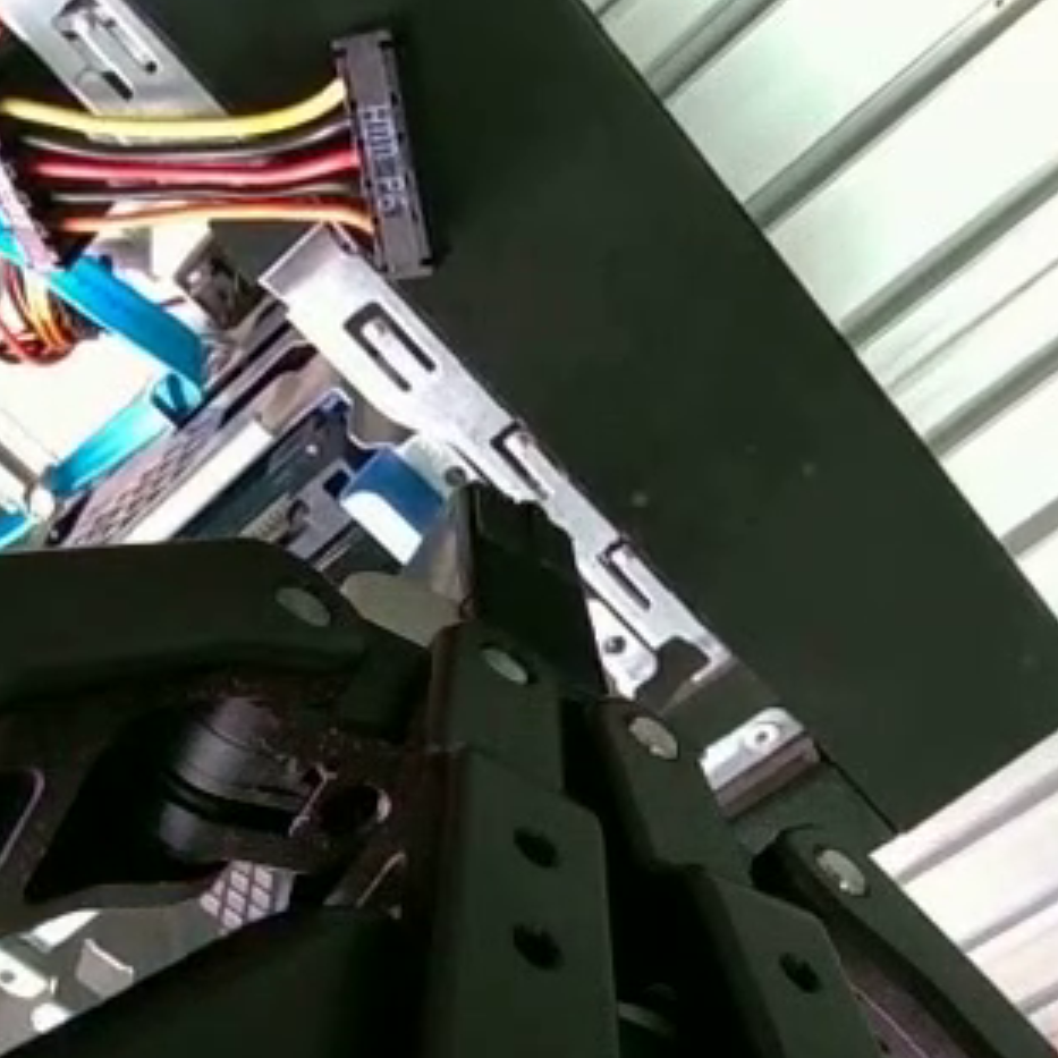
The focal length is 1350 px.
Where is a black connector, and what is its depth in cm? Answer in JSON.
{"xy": [362, 52], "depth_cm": 13.1}
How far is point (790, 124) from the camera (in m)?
0.312
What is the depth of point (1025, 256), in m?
0.327
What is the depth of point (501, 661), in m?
0.125
